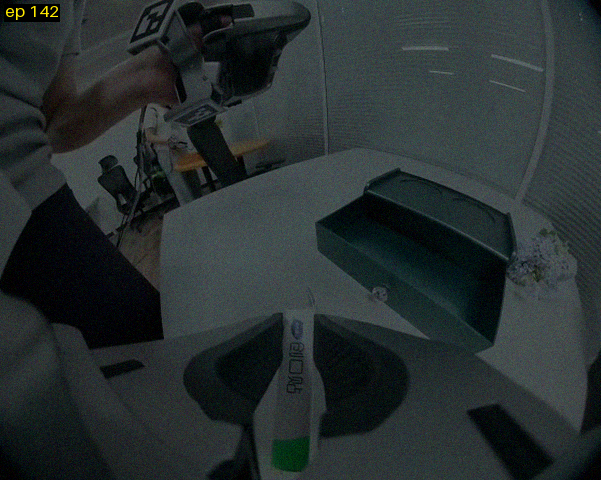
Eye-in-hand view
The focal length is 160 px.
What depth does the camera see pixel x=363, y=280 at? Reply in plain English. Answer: Somewhere near 21.0 centimetres.
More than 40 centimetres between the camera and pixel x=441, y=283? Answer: no
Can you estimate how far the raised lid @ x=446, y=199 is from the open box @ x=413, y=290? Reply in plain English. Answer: Looks like 21.3 centimetres.
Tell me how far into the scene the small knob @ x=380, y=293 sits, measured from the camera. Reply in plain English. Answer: I'd say 17.1 centimetres.
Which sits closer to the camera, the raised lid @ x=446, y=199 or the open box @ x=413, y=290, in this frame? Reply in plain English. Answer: The open box is in front.
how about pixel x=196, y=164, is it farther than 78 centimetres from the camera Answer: yes
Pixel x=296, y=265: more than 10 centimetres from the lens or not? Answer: yes
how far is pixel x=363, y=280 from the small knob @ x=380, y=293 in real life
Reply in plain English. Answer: Just about 4.0 centimetres.
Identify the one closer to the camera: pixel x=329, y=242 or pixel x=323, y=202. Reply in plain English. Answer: Pixel x=329, y=242 is in front.
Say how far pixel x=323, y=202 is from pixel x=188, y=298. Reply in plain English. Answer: About 35.5 centimetres apart.
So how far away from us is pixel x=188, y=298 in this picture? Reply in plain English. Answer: 22.1 centimetres or so.
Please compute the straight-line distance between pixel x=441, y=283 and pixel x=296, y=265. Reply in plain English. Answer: Close to 22.4 centimetres.
